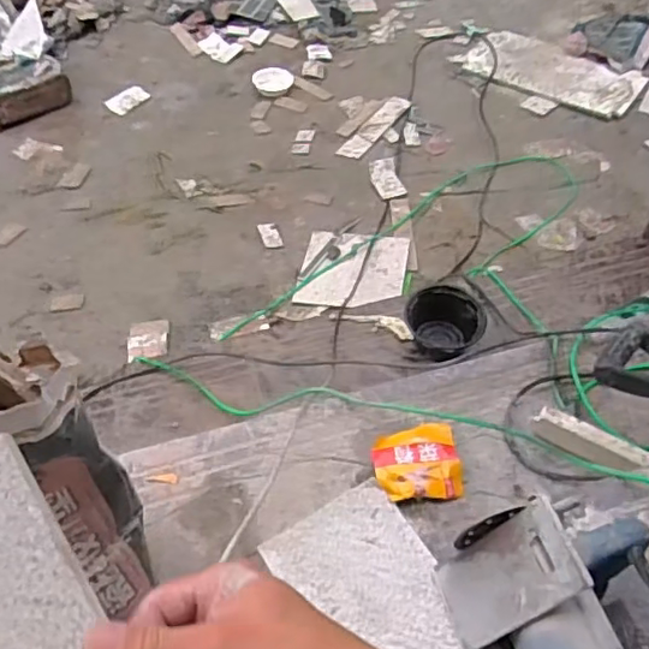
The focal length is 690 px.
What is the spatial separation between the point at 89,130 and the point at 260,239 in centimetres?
83.0

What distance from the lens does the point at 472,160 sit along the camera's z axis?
7.541 ft

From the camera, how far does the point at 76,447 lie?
758 millimetres

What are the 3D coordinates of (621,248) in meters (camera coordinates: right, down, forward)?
(0.738, -0.189, 1.709)

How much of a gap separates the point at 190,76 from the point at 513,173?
4.176ft

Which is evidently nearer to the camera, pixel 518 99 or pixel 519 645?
pixel 519 645

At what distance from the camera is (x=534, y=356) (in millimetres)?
1253

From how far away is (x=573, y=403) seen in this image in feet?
3.806

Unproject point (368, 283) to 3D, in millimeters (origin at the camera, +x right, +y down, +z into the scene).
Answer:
(120, -113, 1880)

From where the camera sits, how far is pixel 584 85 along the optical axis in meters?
2.539

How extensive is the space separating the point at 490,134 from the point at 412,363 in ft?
4.045

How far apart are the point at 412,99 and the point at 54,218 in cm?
132.0

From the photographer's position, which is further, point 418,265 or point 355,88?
point 355,88

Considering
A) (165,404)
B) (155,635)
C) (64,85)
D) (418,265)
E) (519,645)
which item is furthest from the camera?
(64,85)

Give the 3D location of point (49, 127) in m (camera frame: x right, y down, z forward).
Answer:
(-0.950, -0.680, 2.382)

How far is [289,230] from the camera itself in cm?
204.2

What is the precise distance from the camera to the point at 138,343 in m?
1.763

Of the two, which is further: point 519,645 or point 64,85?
point 64,85

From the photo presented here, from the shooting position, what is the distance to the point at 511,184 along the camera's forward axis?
7.258 ft

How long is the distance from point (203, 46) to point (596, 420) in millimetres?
2223

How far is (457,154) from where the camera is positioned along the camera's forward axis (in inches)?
91.28

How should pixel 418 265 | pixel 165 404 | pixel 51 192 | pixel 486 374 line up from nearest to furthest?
pixel 486 374 < pixel 165 404 < pixel 418 265 < pixel 51 192

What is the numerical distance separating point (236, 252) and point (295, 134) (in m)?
0.576
